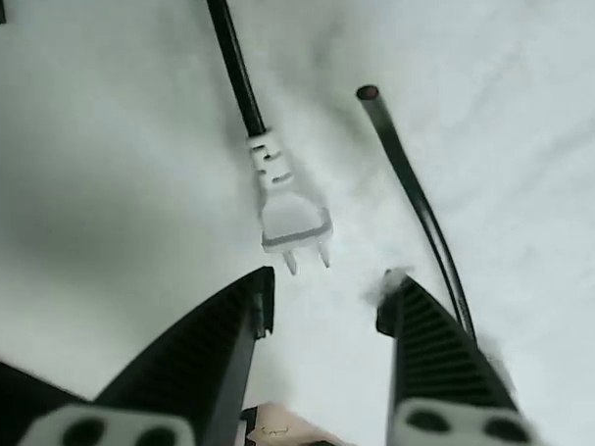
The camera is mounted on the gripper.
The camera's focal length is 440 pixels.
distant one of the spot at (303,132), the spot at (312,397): the spot at (312,397)
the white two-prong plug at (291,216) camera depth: 150 mm
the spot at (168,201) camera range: 151 mm
